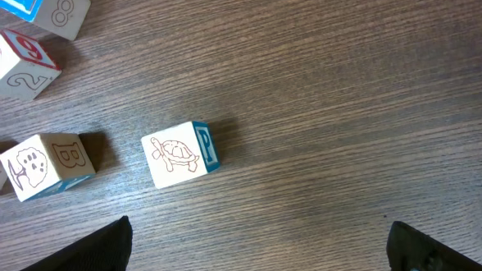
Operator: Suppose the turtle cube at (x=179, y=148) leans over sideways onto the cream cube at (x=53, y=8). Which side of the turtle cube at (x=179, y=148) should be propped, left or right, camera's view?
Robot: left
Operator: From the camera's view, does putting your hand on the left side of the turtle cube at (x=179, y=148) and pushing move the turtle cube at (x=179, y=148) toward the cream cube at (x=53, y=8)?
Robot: no
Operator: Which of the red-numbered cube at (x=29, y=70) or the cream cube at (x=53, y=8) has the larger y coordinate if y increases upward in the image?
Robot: the cream cube
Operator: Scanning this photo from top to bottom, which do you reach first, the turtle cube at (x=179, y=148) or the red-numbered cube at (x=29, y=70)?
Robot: the red-numbered cube
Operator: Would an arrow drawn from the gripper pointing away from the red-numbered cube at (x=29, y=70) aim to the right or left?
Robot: right
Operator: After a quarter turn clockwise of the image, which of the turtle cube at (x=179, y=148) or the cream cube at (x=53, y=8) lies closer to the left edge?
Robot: the turtle cube
